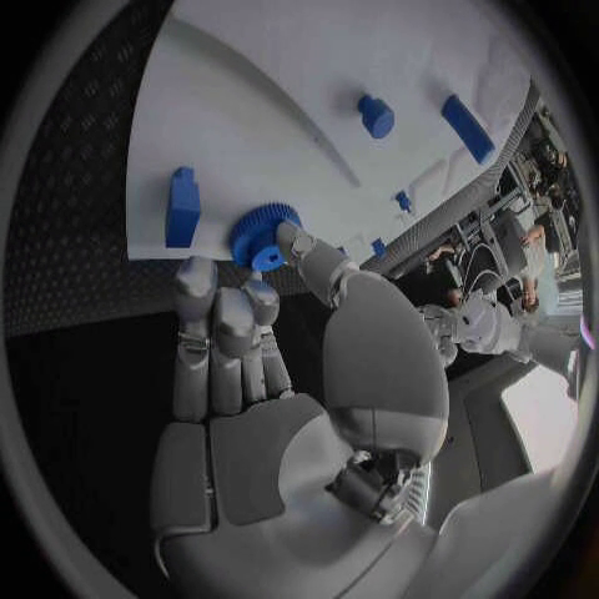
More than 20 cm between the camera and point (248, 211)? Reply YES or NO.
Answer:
NO
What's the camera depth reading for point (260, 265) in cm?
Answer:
about 13.1 cm
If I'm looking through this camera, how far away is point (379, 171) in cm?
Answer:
about 11.4 cm
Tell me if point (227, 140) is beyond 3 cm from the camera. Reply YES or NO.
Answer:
YES
